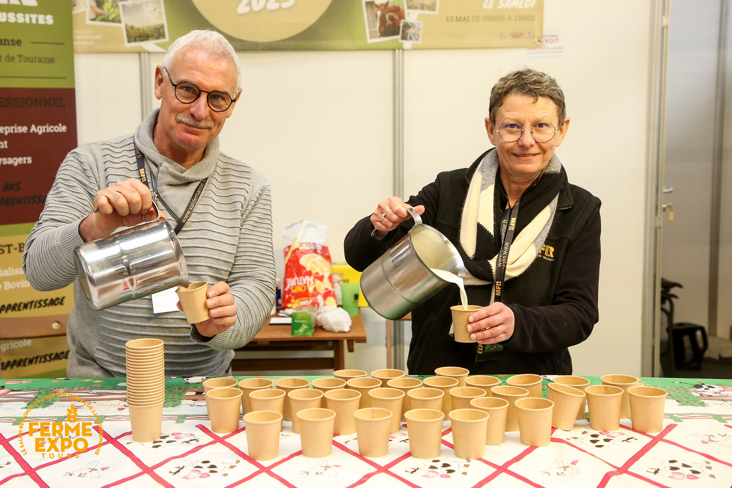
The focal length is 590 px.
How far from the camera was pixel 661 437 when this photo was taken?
4.07 ft

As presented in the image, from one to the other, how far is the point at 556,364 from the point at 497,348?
0.67 ft

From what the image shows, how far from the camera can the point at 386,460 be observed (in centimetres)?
112

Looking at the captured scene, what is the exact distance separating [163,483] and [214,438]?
199mm

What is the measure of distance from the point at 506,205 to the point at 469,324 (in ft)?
1.90

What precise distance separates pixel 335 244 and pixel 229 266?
71.8 inches

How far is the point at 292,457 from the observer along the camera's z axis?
1.13 meters

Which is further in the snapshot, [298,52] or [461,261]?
[298,52]

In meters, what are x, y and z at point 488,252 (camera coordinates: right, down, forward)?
(0.37, 0.03, 1.81)

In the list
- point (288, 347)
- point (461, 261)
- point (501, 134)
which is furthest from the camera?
point (288, 347)

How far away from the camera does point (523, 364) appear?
175 centimetres

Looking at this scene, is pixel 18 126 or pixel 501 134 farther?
pixel 18 126

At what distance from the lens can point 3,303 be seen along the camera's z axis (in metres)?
3.29

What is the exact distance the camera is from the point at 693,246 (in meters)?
3.66

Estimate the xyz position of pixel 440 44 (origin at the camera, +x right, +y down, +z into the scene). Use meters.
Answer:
(0.42, -1.14, 3.39)

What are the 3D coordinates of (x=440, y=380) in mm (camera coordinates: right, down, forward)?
(173, 319, 1391)

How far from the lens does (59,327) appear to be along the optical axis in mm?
2387

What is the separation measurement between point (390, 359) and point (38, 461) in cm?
212

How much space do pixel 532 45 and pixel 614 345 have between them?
71.6 inches

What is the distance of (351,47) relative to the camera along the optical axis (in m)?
3.39

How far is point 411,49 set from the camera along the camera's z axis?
342 centimetres

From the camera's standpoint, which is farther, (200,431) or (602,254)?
(602,254)

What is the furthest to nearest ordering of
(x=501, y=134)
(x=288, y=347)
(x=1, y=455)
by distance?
(x=288, y=347), (x=501, y=134), (x=1, y=455)
